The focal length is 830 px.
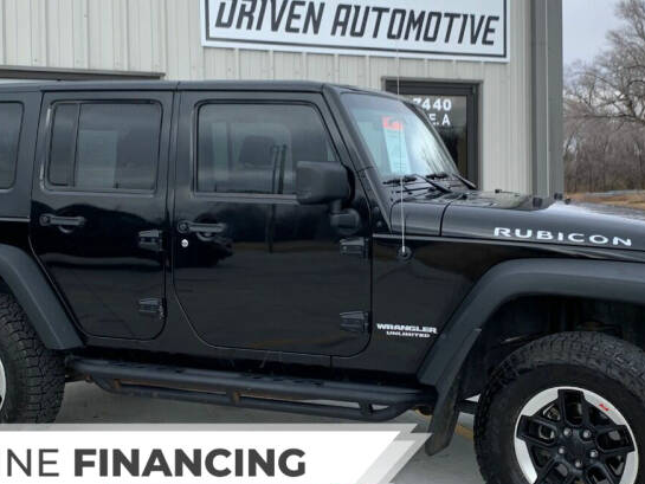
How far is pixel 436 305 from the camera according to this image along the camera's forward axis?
145 inches

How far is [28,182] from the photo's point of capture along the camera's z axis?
4368mm

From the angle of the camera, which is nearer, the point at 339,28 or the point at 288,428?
the point at 288,428

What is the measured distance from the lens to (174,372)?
416cm

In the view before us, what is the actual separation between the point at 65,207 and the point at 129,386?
98 cm

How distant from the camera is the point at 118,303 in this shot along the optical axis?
13.8 feet

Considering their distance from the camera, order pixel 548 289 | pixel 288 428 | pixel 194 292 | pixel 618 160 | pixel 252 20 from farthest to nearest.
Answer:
pixel 618 160
pixel 252 20
pixel 288 428
pixel 194 292
pixel 548 289

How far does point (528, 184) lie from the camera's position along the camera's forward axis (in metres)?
8.89

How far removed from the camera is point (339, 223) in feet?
12.3

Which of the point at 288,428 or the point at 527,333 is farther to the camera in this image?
the point at 288,428

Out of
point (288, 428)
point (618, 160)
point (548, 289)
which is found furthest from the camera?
point (618, 160)

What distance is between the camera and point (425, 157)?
4418 millimetres

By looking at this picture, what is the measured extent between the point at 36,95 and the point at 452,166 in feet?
7.63

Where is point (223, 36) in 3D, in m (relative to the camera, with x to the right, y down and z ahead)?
(-0.91, -1.88, 7.56)

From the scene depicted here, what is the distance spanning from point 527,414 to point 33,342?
8.20 feet

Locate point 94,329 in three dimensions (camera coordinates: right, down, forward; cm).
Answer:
(-117, 45, 431)

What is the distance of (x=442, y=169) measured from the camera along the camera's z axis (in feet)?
14.8

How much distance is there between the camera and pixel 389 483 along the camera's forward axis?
166 inches

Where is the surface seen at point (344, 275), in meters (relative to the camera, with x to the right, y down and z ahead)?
(0.10, 0.15, 3.80)

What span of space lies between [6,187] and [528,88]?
19.6ft

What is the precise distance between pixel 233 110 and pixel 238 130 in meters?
0.11

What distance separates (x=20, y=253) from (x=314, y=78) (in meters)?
4.18
